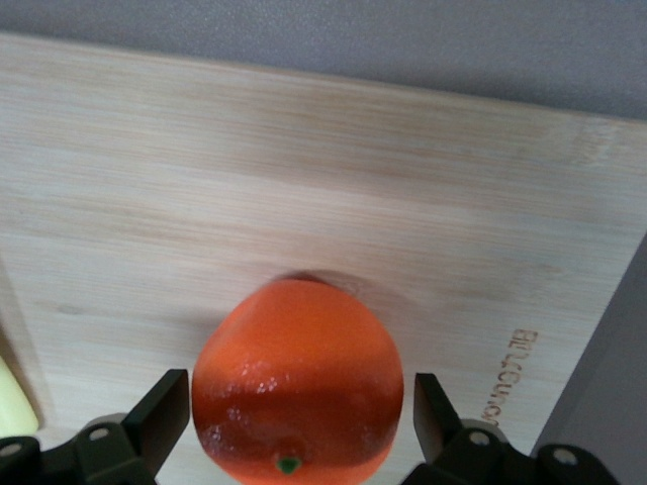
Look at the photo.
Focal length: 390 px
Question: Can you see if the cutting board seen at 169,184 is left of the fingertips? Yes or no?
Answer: yes

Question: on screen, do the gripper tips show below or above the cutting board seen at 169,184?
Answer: below

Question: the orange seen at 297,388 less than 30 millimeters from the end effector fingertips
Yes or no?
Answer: no

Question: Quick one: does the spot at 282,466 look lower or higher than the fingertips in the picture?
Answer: lower

